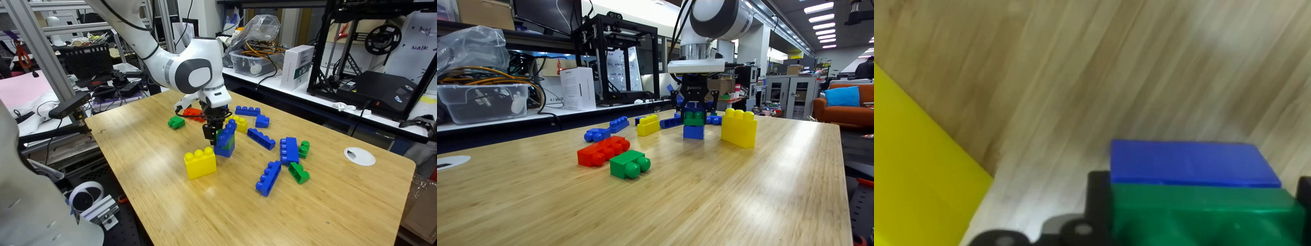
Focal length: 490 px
Compared to the spot at (x=1211, y=184), how much farther from the lens is the spot at (x=1103, y=15)? No need to be exact. I'd say 3 cm.
The green brick at (x=1211, y=226): more than 6.1 cm from the lens or not? Yes
Tell me if the spot at (x=1220, y=193) is nearer to the camera than 10 cm. No
Say the depth of the spot at (x=1154, y=194). No need to be exact. It's about 15 cm away.
Need depth of the spot at (x=987, y=207) from the camera. No need to be exact. Approximately 22 cm.
Distance from camera to the spot at (x=1279, y=64): does it exceed 40 cm? No
